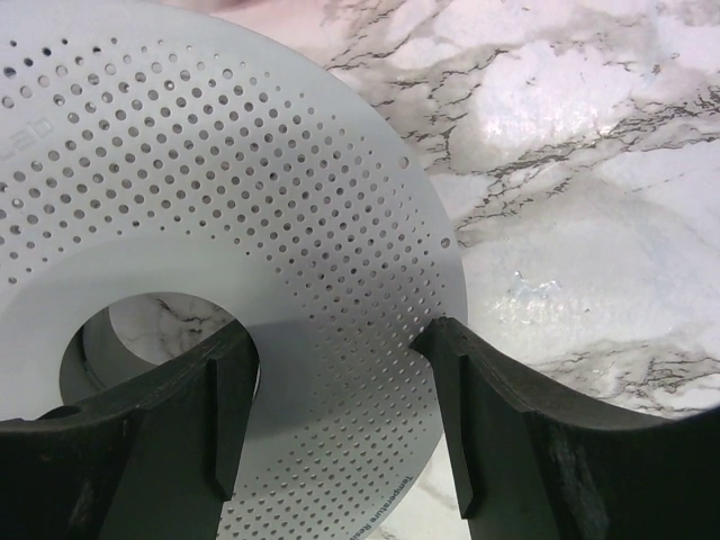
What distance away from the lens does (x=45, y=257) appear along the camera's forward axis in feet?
0.342

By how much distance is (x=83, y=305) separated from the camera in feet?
0.364

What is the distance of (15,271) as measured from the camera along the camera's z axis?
4.06 inches

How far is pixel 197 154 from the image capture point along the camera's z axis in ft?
0.358

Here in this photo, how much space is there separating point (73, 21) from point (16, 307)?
0.067 metres

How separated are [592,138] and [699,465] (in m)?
0.185

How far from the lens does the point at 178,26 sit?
0.330 ft

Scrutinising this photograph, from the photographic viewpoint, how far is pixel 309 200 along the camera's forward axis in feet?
0.398

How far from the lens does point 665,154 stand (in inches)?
7.43

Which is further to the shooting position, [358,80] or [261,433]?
[358,80]

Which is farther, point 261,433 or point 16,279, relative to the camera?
point 261,433

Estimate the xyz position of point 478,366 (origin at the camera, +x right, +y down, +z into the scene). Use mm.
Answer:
(26, 21, 98)

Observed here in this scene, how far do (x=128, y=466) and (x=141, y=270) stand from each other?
0.191ft

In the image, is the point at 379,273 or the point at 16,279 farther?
the point at 379,273

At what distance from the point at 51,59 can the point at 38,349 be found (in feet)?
0.227

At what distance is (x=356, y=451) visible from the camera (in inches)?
6.04

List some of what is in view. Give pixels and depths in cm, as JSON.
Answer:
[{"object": "flange", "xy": [225, 169], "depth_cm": 11.3}]

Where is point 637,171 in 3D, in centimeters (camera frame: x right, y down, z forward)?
(12.0, -4.4, 19.2)
